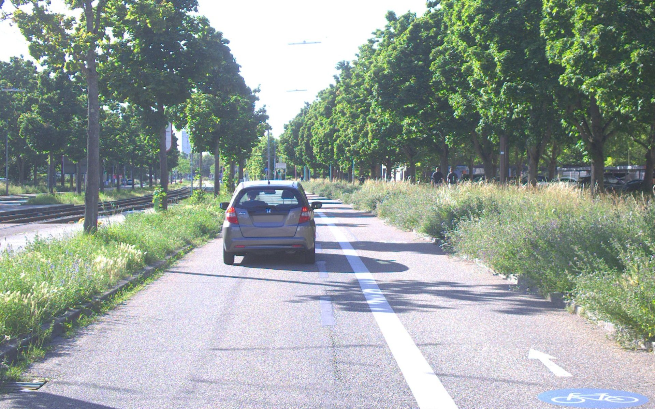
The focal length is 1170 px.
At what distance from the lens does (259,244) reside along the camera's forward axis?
20.1 meters

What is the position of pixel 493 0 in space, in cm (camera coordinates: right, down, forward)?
(586, -692, 4080)

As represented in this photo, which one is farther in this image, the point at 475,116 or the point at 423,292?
the point at 475,116

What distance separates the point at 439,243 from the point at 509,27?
15.8 metres

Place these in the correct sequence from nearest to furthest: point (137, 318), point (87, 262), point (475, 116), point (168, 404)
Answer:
point (168, 404)
point (137, 318)
point (87, 262)
point (475, 116)

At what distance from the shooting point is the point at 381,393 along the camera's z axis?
8.49 m

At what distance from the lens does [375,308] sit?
1391cm

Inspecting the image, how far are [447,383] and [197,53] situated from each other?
958 inches

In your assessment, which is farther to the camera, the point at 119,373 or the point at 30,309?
the point at 30,309

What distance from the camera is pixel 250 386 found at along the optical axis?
8882 mm

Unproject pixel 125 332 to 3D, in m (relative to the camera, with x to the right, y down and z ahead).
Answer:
(-2.07, 1.35, 12.10)

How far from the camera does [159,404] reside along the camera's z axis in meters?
8.25

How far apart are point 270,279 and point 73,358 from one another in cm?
771

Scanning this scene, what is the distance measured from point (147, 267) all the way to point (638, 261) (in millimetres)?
9519

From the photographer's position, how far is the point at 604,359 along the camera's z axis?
9.93m

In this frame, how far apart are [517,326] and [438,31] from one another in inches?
2113

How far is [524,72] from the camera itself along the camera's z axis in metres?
41.3

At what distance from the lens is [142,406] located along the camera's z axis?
825 centimetres

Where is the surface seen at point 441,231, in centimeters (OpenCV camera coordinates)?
(246, 66, 2476)

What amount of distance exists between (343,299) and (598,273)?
12.7ft

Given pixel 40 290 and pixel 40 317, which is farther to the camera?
pixel 40 290

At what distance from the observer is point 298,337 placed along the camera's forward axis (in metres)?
11.5

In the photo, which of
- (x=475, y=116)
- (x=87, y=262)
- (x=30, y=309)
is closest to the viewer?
(x=30, y=309)
